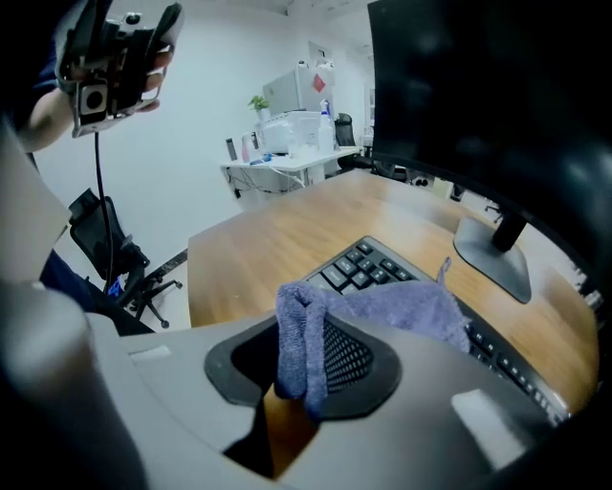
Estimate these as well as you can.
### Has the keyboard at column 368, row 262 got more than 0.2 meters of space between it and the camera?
nope

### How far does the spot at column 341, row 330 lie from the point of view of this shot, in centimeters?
Somewhere near 6.8 centimeters.

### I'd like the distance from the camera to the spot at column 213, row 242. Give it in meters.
I'd say 0.273 meters.

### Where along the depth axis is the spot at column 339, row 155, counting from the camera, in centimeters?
Close to 75.5 centimeters.

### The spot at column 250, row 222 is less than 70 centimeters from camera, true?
yep

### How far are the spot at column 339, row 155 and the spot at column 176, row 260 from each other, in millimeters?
My estimate is 1807 millimeters.

